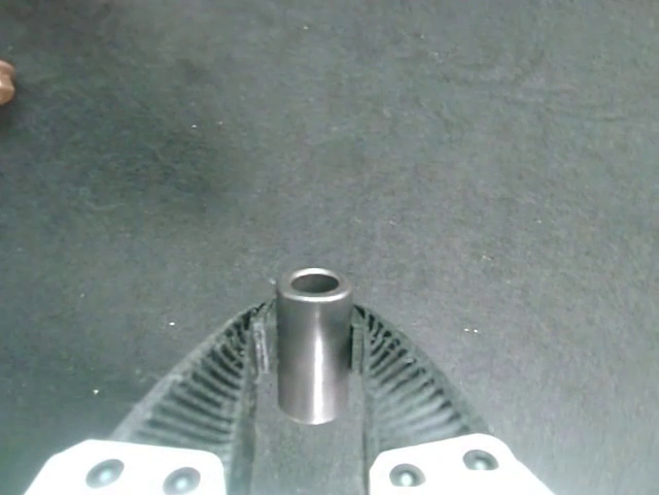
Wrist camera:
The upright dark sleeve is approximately 2.0 cm in width.
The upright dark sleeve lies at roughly 11.9 cm from the camera.
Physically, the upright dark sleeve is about 4.3 cm in length.
